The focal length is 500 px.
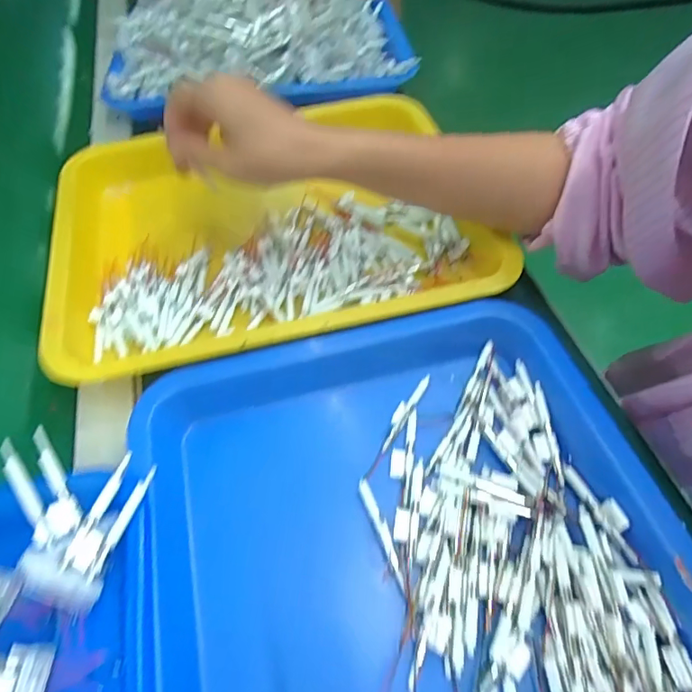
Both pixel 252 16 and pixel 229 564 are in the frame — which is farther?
pixel 252 16

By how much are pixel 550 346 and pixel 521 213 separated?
3.70 inches

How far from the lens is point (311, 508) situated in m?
0.314

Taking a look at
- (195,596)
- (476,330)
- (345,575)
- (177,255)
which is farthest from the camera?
(177,255)

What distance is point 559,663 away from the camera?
0.234 metres

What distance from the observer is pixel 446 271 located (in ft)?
1.247

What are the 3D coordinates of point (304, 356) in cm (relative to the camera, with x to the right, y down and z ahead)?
(-2.6, 0.6, 31.3)

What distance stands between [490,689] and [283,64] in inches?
21.07

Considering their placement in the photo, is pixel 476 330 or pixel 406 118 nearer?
pixel 476 330

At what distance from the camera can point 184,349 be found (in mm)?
316

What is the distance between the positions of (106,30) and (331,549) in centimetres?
60.1

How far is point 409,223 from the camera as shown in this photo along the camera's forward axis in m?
0.418

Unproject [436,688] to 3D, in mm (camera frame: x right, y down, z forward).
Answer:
(41, 157, 235)

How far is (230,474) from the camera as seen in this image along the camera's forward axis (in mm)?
310

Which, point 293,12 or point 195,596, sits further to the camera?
point 293,12

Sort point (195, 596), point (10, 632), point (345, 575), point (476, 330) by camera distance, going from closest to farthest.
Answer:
point (10, 632), point (195, 596), point (345, 575), point (476, 330)

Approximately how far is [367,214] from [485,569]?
27.6 cm

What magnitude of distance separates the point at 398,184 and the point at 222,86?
13.0 cm

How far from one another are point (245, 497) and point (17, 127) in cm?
96.8

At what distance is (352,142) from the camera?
315mm

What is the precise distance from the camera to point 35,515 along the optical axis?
0.244m

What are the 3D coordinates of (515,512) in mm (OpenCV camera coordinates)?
(90, 88, 272)

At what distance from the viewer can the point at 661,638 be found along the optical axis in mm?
241
